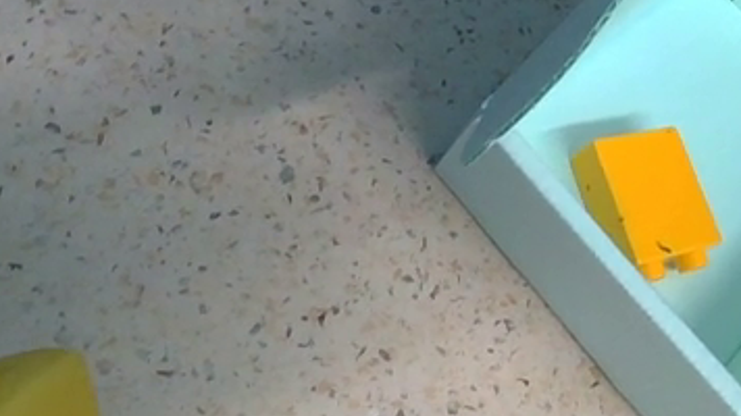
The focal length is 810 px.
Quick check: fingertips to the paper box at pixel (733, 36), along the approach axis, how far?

approximately 0.213 m

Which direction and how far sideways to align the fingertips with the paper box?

right by 0.107 m

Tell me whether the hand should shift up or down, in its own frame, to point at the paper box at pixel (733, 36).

down

